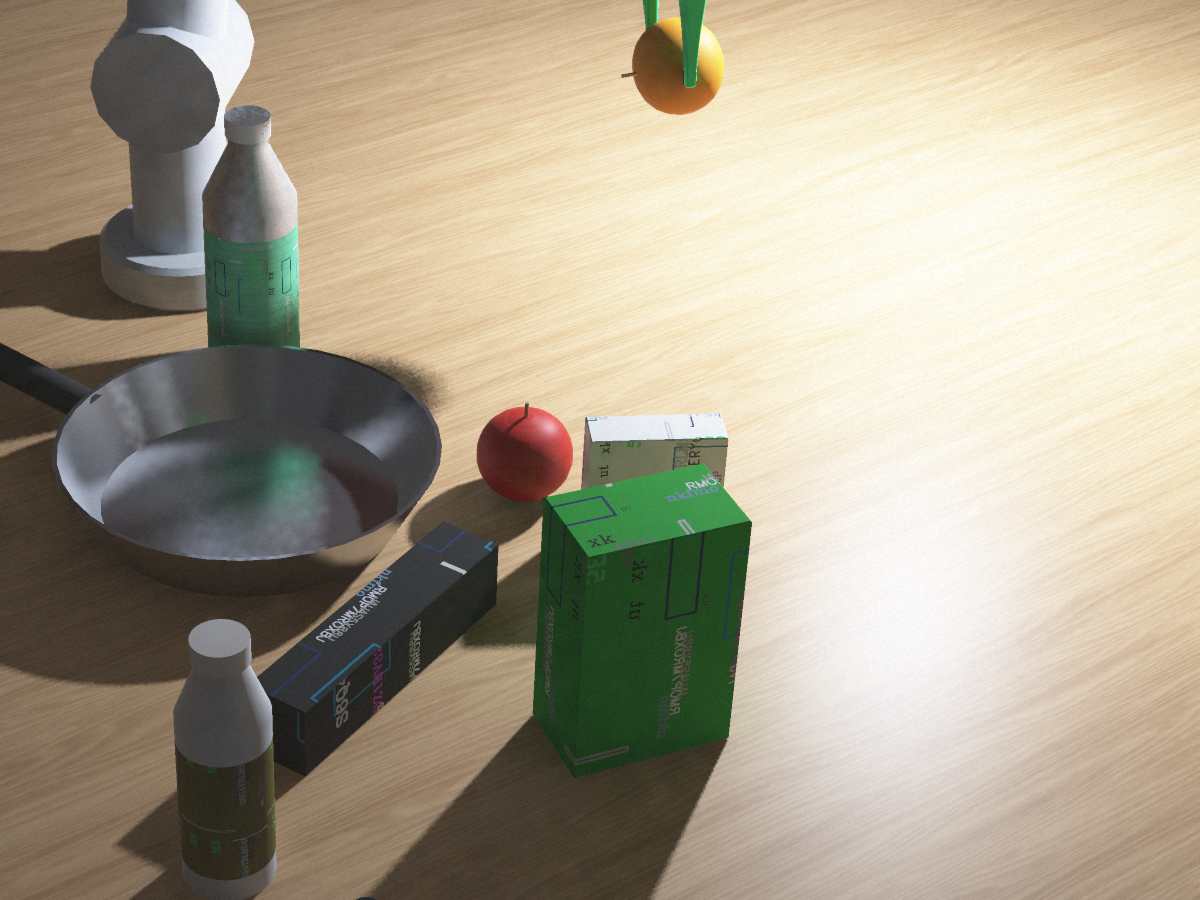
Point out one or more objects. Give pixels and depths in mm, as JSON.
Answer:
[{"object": "pan", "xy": [239, 463], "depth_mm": 1565}, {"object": "box", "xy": [377, 644], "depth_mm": 1353}]

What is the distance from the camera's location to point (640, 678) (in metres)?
1.317

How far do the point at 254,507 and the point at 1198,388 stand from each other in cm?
67.1

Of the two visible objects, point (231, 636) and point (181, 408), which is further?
point (181, 408)

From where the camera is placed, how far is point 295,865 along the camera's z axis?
1270mm

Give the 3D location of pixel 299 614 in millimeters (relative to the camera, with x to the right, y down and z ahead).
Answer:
(-179, 98, 1446)

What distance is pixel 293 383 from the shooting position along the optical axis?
1.608 m

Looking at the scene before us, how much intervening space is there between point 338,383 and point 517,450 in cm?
15.3

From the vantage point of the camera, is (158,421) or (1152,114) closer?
(158,421)

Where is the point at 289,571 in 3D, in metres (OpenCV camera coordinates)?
(-0.184, 0.072, 1.435)

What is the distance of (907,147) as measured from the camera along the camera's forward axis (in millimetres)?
2002

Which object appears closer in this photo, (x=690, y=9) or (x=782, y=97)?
(x=690, y=9)

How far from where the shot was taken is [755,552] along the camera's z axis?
152.2 cm

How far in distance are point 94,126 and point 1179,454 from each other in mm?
897

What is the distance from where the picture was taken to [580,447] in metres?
1.609

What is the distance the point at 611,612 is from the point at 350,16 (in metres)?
1.020

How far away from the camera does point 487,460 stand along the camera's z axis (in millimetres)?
1528

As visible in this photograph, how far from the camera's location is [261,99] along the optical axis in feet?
6.597
